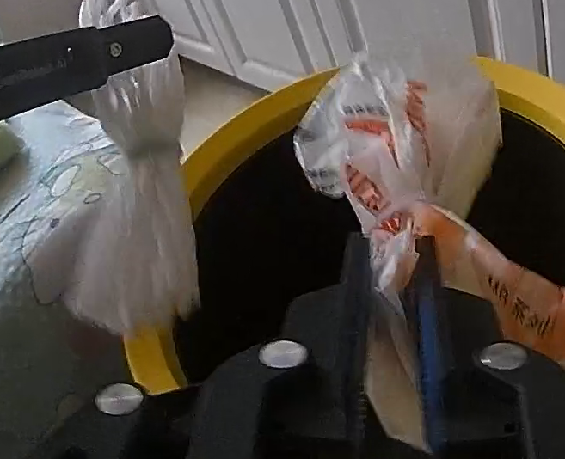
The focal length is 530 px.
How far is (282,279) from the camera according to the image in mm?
393

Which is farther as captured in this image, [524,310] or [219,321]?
[219,321]

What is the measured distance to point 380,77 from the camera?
193mm

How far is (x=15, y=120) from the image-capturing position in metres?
0.387

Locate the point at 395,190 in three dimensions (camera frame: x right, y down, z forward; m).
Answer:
(0.035, -0.012, 0.163)

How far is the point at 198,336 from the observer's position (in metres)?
0.300

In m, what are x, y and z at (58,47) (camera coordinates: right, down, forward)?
(-0.067, -0.048, 0.137)

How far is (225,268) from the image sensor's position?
13.53 inches

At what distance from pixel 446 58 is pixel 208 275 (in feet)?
0.650

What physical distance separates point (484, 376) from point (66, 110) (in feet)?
1.300

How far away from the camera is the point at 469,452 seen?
7.0 cm

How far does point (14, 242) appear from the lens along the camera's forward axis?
27.7 cm

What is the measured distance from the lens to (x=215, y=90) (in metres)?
1.405

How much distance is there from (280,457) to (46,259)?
23.2 cm

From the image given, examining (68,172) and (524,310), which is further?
(68,172)

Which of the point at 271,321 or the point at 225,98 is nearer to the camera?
the point at 271,321

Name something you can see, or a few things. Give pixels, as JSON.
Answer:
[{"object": "clear bag", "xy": [403, 143]}]
